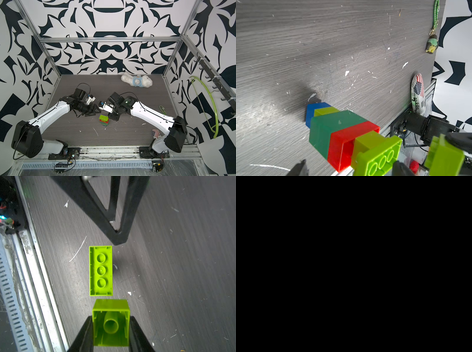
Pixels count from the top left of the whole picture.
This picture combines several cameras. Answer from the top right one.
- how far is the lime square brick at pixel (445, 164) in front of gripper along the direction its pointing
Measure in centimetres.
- 2 centimetres
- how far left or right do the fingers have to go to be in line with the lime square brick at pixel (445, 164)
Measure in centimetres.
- right by 8 centimetres
